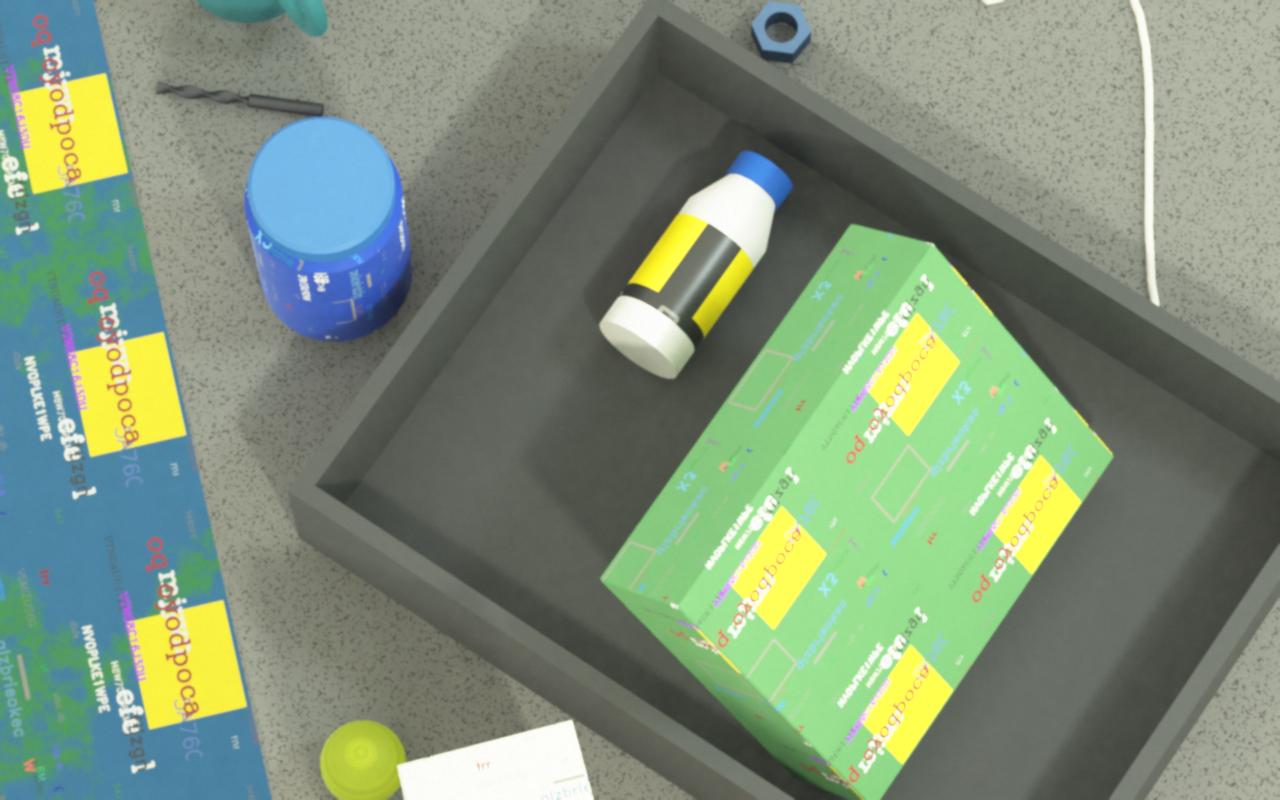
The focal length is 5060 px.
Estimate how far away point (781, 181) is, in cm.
241.3
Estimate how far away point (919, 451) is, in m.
2.286
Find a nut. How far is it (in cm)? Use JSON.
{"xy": [781, 16], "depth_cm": 247.0}
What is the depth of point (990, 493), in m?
2.319
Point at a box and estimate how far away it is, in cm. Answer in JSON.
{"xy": [860, 514], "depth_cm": 227.1}
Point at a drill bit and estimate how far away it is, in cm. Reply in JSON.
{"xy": [248, 100], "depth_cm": 245.9}
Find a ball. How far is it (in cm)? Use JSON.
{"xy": [362, 761], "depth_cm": 232.0}
